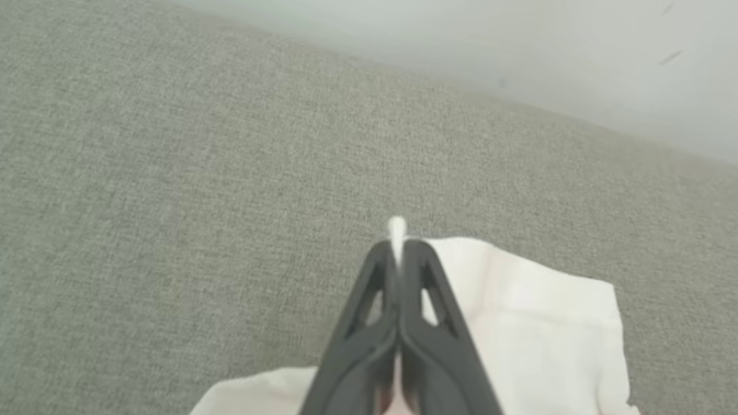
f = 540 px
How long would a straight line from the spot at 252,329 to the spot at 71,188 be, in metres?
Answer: approx. 0.082 m
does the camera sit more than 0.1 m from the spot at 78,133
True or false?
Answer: true
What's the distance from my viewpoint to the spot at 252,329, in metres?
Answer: approx. 0.174 m
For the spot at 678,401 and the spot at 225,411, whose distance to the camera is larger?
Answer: the spot at 678,401
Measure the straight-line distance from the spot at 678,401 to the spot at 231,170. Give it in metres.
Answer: approx. 0.194 m
